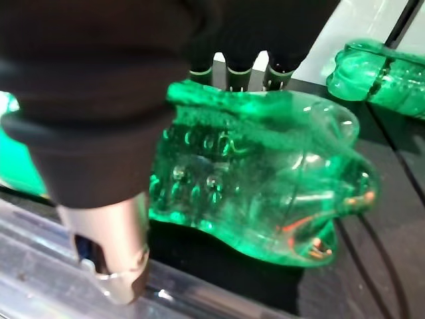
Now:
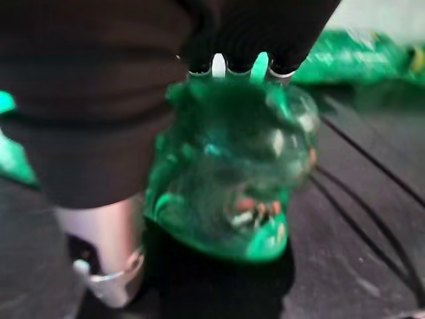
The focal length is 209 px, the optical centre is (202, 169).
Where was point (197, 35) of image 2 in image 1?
on the gripper
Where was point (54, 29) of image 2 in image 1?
on the gripper
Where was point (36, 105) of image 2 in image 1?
on the gripper
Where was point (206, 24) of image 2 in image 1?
on the gripper
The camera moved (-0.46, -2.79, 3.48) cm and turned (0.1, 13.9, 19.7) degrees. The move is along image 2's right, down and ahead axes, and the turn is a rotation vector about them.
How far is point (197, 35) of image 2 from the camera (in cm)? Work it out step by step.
Same point in image 1: it moves with the camera, so can't triangulate
Depth by eye ~ 6.6 cm
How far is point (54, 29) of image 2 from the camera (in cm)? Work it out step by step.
Same point in image 1: it moves with the camera, so can't triangulate
Depth by eye ~ 3.7 cm
